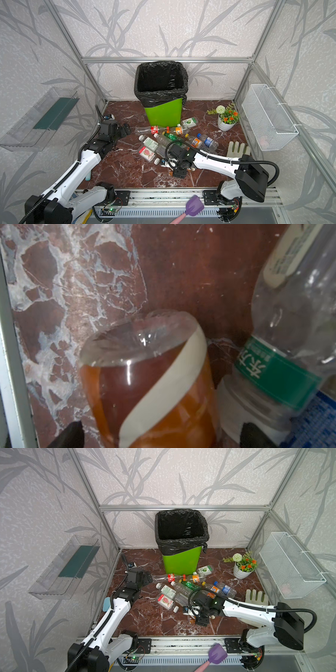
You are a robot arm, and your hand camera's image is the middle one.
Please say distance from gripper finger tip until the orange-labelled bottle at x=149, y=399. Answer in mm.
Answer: 33
